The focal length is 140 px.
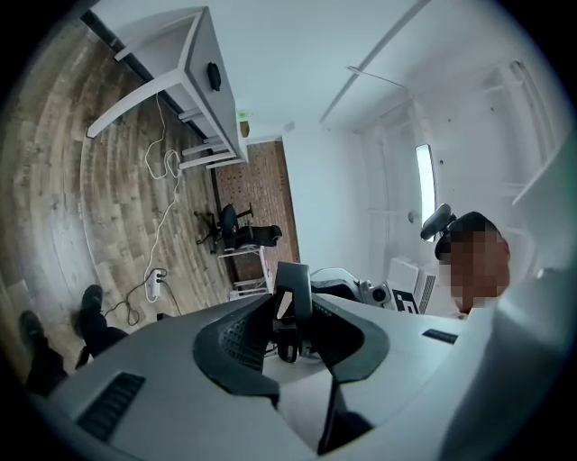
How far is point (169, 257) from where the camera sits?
101.1 cm

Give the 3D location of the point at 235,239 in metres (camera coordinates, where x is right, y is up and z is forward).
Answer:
(-0.730, -0.152, 1.855)

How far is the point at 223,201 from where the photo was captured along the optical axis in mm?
2363

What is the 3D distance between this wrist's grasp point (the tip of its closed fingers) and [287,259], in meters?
2.679

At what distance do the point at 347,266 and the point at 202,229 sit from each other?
9.311ft

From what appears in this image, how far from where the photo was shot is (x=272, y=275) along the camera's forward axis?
272.2cm

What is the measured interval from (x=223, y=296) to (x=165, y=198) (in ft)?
5.461

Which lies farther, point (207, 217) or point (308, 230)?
point (308, 230)

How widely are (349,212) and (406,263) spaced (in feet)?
4.479

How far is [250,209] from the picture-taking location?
2.071m

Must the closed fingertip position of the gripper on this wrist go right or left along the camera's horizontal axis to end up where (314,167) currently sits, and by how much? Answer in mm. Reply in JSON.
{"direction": "right", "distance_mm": 482}

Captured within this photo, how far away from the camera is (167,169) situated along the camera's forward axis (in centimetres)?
105.9

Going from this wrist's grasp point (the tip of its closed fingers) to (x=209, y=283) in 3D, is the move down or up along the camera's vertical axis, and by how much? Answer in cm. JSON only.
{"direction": "down", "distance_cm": 70.5}

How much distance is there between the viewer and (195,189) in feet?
5.386

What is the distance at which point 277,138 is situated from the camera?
2.237m

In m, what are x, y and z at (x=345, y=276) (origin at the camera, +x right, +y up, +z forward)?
(0.087, -0.072, 0.187)

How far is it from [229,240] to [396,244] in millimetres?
2800

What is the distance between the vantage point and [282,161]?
2.387 metres

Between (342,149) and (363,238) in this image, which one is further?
(363,238)

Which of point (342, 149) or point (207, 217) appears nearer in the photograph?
point (207, 217)

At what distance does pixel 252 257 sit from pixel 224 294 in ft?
2.753

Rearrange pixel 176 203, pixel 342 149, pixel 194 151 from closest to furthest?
1. pixel 176 203
2. pixel 194 151
3. pixel 342 149

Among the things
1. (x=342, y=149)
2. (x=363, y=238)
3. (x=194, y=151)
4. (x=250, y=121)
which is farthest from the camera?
(x=363, y=238)

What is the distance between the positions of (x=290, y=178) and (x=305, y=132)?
922 mm

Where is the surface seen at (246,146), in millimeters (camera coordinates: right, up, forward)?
(-760, 1538, 2262)

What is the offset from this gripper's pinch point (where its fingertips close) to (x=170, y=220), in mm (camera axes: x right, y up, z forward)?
(-1158, 135, 994)

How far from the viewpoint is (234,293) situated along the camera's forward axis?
230.1cm
